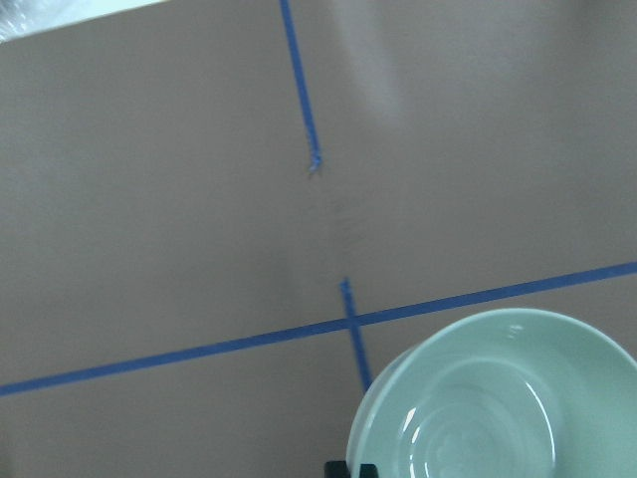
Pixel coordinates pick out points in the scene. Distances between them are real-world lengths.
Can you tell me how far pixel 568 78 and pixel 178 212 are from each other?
0.402 metres

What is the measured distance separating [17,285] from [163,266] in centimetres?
15.8

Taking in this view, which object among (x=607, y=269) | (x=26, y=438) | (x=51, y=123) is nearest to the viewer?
(x=607, y=269)

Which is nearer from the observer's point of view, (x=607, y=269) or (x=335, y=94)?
(x=607, y=269)

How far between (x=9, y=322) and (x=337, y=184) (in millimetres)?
360

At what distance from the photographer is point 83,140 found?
49.0cm

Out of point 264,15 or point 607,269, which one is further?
point 264,15

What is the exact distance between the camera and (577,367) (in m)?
0.205

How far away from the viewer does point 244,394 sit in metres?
0.425

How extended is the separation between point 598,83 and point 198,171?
398 mm

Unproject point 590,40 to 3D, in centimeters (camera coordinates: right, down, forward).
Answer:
(26.5, -19.7, 44.9)

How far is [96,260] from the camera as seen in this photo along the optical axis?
18.36 inches

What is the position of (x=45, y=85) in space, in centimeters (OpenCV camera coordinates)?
(-30.1, -17.2, 50.8)

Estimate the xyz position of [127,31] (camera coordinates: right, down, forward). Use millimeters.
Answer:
(-210, -231, 507)

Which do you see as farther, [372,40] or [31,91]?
[31,91]

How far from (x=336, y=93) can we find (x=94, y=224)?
281 mm

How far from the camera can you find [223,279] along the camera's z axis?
44.7 cm

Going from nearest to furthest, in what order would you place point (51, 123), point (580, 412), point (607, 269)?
point (580, 412)
point (607, 269)
point (51, 123)

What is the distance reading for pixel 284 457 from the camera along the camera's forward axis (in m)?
0.411

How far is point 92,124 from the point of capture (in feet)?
1.613

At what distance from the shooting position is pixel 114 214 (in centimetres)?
47.1

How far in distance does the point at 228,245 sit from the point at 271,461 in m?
0.201

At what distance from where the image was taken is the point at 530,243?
1.382 feet
